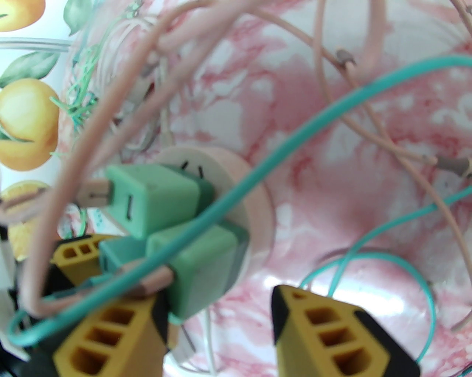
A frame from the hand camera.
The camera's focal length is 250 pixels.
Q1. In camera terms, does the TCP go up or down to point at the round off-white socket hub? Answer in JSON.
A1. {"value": "up"}

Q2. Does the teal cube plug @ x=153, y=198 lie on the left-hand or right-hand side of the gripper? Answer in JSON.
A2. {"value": "left"}

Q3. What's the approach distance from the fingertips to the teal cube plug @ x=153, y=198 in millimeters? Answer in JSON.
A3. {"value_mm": 25}

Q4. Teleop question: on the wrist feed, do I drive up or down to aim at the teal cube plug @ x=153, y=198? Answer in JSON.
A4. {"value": "up"}

